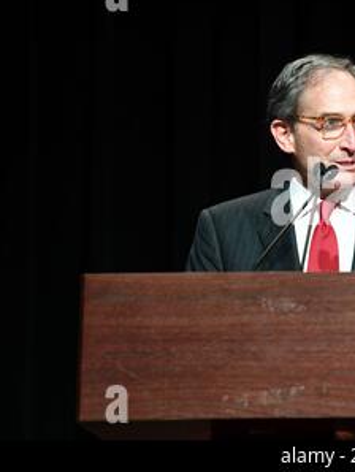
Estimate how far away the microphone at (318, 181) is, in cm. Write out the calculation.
Edges: (324, 162), (254, 269)
Actual size across the line of sight: about 23.2 cm
Size in pixels = sqrt((324 - 254)^2 + (269 - 162)^2) = 128 px
Focal length: about 2670 px
Distance from the camera = focal length * actual size / size in pixels = 2670 * 23.2 / 128 = 483.9 cm
